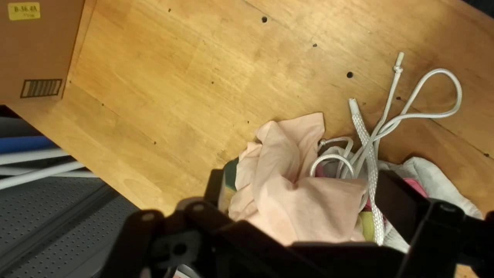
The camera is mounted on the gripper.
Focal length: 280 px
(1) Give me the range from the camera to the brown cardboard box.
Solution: 48.7 cm
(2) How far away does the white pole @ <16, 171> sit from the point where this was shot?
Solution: 103.2 cm
